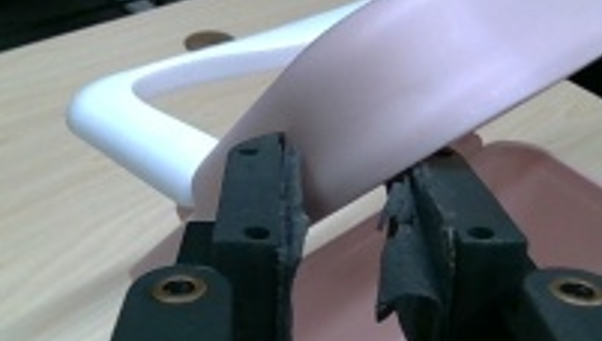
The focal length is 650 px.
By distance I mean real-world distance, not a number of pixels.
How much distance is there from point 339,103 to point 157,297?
0.045 meters

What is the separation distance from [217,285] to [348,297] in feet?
0.799

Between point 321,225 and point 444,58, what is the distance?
13.77 inches

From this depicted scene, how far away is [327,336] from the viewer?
0.321 metres

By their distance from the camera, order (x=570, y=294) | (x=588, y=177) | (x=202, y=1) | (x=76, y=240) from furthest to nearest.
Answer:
(x=202, y=1), (x=76, y=240), (x=588, y=177), (x=570, y=294)

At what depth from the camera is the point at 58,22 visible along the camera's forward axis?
1818 mm

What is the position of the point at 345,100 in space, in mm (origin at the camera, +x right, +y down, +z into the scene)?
(7, -11, 100)

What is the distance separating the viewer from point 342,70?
3.94 inches

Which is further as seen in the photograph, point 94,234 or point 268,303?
point 94,234

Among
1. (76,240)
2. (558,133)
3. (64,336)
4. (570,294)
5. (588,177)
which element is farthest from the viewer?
(558,133)

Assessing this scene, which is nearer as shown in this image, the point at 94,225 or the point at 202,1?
the point at 94,225

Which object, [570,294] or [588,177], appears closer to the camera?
[570,294]

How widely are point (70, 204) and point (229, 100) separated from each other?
165mm

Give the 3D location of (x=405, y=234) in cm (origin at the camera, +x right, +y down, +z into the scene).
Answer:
(1.5, 0.9, 9.3)

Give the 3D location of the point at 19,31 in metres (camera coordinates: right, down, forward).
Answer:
(-0.776, -0.384, 1.758)

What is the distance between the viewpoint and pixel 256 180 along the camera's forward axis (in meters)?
0.090

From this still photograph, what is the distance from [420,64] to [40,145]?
427 mm

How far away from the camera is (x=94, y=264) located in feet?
1.289

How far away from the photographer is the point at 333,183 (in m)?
0.103

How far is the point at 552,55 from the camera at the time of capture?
0.338 feet

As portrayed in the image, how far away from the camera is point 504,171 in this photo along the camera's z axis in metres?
0.326

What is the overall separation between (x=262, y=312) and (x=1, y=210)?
0.390 metres

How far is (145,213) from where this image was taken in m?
0.429
